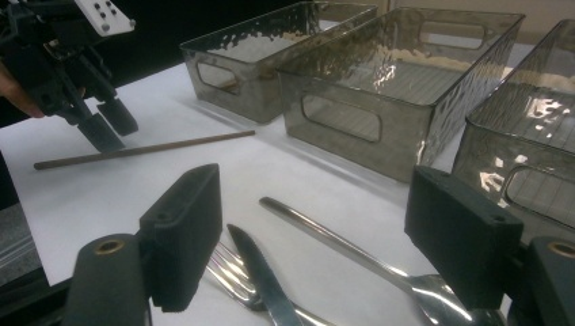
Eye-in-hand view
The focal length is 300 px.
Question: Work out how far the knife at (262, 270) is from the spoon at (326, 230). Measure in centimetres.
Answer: approximately 6.0 cm

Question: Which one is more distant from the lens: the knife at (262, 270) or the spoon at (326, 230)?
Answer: the spoon

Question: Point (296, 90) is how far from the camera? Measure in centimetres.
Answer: approximately 28.1 cm

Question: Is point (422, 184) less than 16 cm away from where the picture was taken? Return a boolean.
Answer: true

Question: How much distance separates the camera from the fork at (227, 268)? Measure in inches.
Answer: approximately 8.2 in

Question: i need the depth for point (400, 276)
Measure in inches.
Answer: approximately 7.5 in

